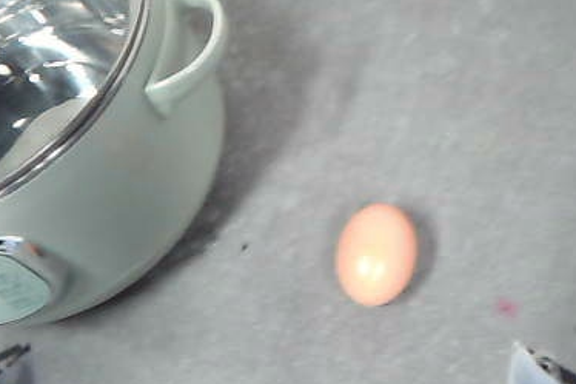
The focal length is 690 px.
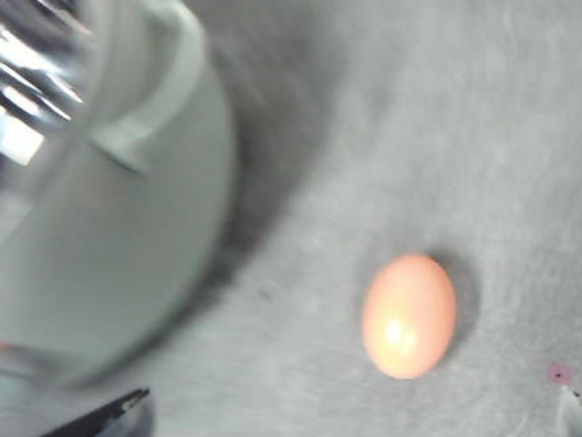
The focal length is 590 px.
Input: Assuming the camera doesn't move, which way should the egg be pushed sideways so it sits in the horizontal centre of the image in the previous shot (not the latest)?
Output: Left.
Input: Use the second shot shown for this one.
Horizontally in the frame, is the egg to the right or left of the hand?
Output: Right.
